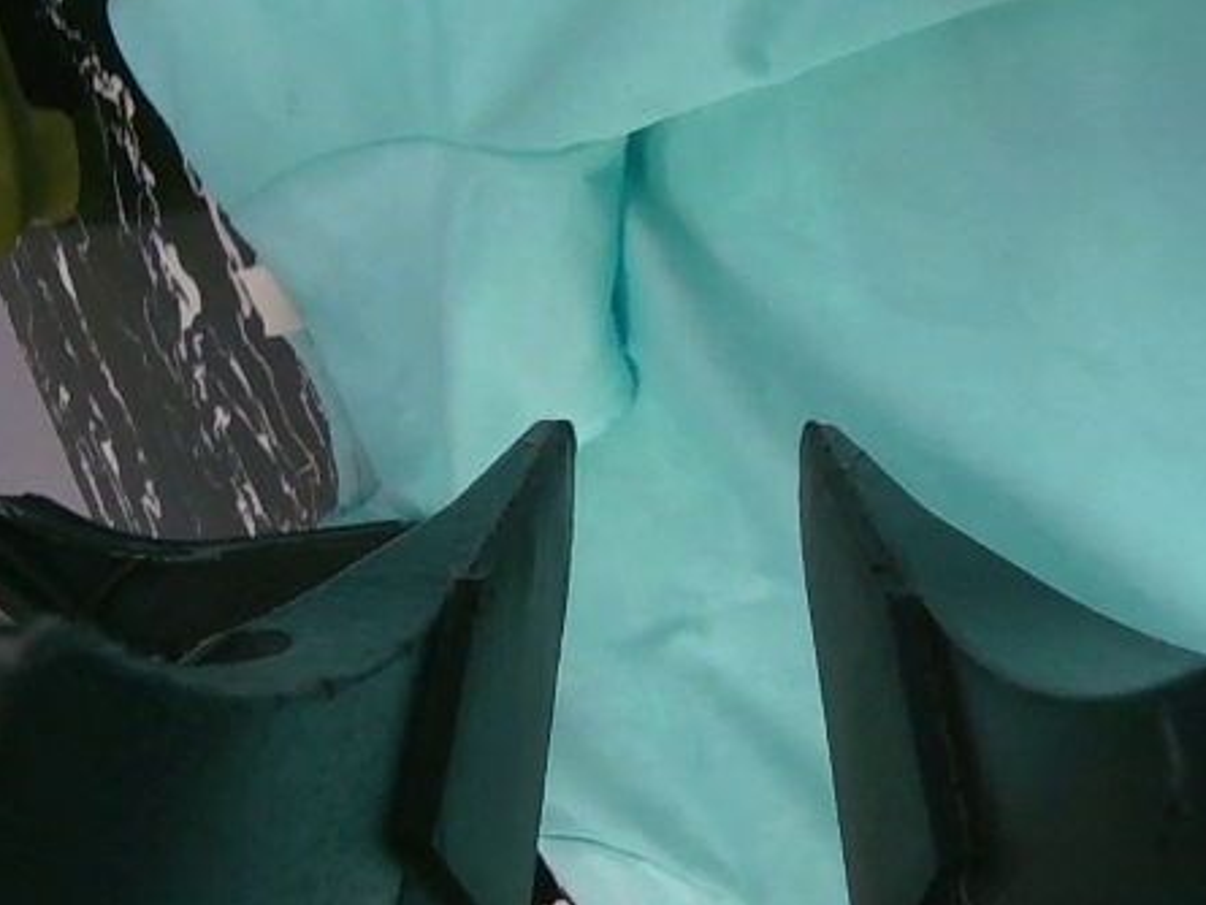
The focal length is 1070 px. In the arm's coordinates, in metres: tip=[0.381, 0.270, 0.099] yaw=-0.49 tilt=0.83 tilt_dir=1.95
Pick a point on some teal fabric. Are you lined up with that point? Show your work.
Teal fabric: at (1001, 63)
Where the gripper would land if lowered straight down: (961, 287)
Offset right in the picture ≈ 0.005 m
Offset up in the picture ≈ 0.044 m
Picture right, in the arm's axes = (cos(yaw), sin(yaw)) = (cos(-0.49), sin(-0.49)) = (0.882, -0.471)
Picture up, in the arm's axes = (-sin(yaw), cos(yaw)) = (0.471, 0.882)
Move = offset right × picture right + offset up × picture up = 0.005 × (0.882, -0.471) + 0.044 × (0.471, 0.882) = (0.025, 0.036) m
Goal = tip + move = (0.381, 0.270) + (0.025, 0.036) = (0.406, 0.306) m
Length of the move = √(0.025² + 0.036²) = 0.044 m
Lined up (within 0.02 m)? 0.044 ≥ 0.02, so no
